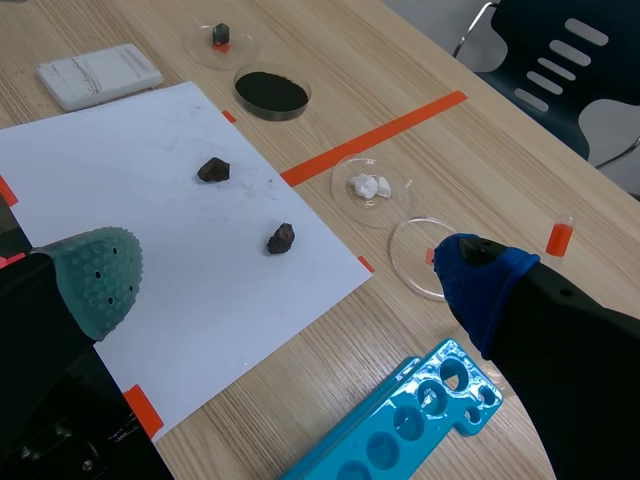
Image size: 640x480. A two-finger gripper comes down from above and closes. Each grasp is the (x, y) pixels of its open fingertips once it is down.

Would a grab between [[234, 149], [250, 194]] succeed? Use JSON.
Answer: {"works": false, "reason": "misses"}

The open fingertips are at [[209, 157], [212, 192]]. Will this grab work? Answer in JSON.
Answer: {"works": true}

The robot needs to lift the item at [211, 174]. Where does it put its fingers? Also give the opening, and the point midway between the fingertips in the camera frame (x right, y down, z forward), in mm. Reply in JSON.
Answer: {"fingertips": [[183, 177], [241, 171]], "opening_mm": 53, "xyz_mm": [-106, -60, 368]}

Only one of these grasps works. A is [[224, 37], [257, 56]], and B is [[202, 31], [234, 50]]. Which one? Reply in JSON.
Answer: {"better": "B", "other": "finger_hits_object"}

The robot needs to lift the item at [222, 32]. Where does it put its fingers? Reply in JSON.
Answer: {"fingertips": [[211, 32], [229, 47]]}

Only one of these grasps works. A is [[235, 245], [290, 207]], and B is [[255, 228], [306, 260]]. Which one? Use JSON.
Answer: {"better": "B", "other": "misses"}

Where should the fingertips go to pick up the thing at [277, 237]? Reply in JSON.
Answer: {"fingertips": [[265, 231], [299, 255]]}

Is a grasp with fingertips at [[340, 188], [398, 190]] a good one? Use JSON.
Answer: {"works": true}

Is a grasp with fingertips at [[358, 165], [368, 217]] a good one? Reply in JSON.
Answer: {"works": true}

